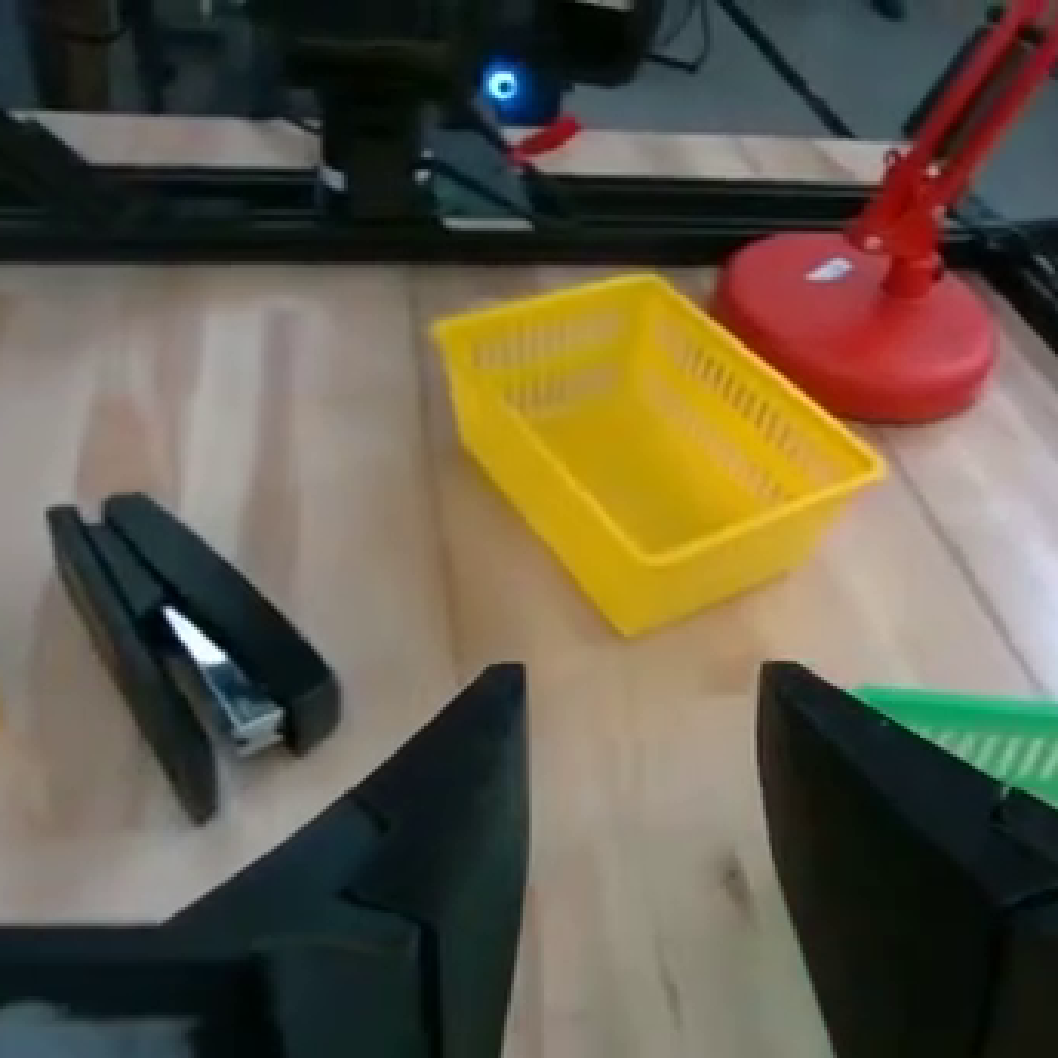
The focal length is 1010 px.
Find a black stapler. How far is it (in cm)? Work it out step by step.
Location: (222, 675)
Edge pixels: (114, 672), (258, 590)
Apparent size = √((258 − 114)² + (672 − 590)²) = 166 px
Real size ≈ 5.0 cm
Distance from the camera = focal length × real size / apparent size = 1010 × 5.0 / 166 = 30.4 cm
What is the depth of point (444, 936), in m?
0.06
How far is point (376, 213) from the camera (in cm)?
52.3
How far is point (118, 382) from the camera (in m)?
0.44
